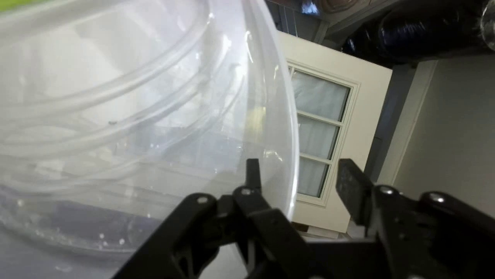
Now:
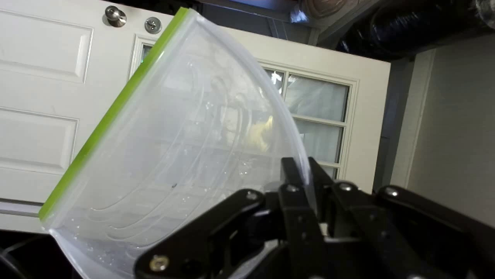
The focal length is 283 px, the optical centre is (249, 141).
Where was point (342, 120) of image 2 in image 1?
[339, 120]
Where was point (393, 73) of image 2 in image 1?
[394, 78]
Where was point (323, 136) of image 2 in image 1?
[319, 133]
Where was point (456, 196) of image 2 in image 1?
hidden
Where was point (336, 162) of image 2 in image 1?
[328, 158]
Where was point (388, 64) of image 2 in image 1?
[390, 70]
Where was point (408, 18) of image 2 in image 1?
[415, 27]
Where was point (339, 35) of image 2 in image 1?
[347, 33]
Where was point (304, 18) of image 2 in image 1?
[315, 11]
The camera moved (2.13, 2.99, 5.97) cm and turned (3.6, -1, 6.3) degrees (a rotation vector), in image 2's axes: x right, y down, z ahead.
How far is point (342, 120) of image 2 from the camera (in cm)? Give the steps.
Match in image 1: (339, 120)
Lens distortion: small
With the camera's turn undone = (339, 120) rotated by (-3.6, 1, -6.3) degrees = (342, 128)
Shift in y = 128 - 120 = 8 px, too small to triangulate
Estimated depth ~ 129.4 cm
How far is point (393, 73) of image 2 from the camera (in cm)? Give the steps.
Match in image 1: (394, 78)
Lens distortion: small
With the camera's turn undone = (394, 78) rotated by (-3.6, 1, -6.3) degrees = (391, 80)
Shift in y = 80 - 73 = 7 px, too small to triangulate
Estimated depth ~ 190.0 cm
